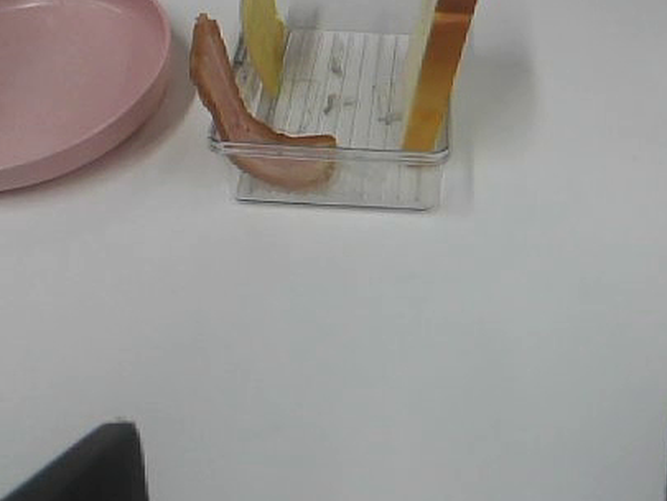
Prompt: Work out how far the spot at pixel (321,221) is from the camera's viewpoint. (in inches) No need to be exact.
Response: I'd say 19 inches.

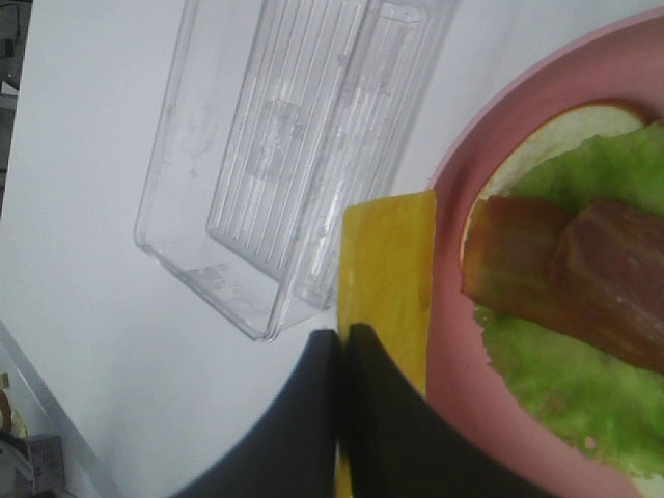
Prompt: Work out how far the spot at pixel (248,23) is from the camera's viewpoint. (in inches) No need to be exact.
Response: I'd say 13 inches.

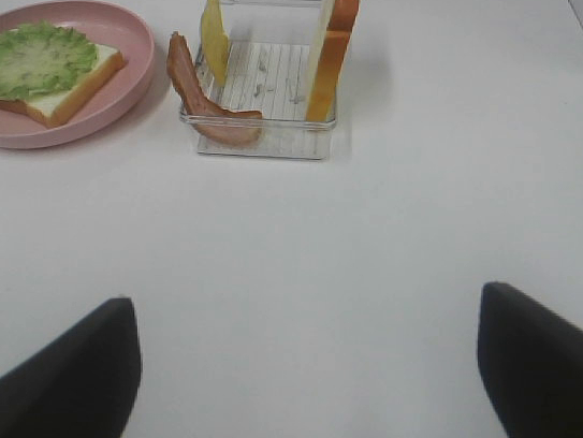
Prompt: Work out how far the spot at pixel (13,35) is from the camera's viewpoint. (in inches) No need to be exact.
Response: I'd say 21 inches.

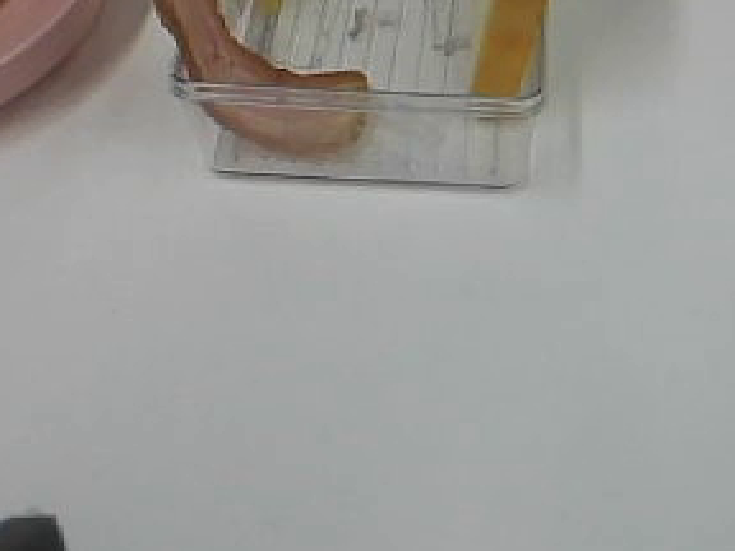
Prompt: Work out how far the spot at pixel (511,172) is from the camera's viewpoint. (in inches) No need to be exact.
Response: I'd say 19 inches.

